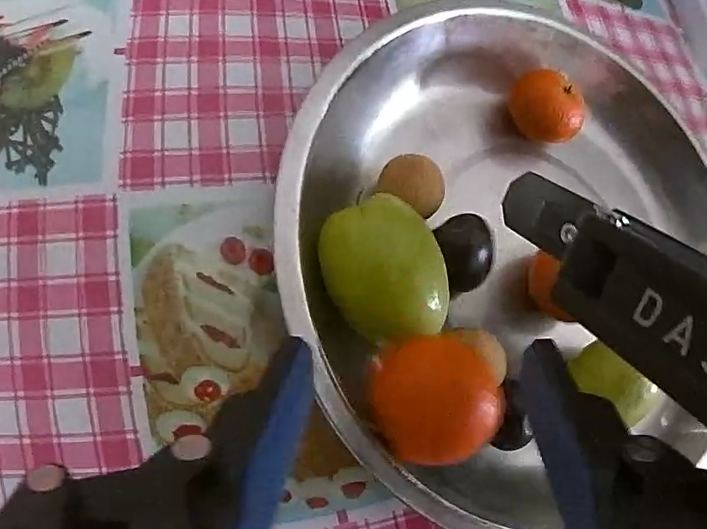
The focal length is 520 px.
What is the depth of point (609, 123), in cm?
25.7
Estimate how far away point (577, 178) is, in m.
0.245
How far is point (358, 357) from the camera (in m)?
0.164
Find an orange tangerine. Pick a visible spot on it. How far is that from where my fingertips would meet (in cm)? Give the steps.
Where the fingertips would meet: at (411, 347), depth ≈ 13.1 cm
Orange tangerine: at (435, 399), depth ≈ 14.6 cm
Ahead = object depth - fingertip depth = 14.6 - 13.1 = 1.5 cm
Right of the fingertips ≈ 0.7 cm
Down from the fingertips ≈ 2.0 cm
Straight-line distance = √(ahead² + right² + down²) = √(1.5² + 0.7² + 2.0²) = 2.6 cm
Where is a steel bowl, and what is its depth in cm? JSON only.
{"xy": [403, 43], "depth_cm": 19.5}
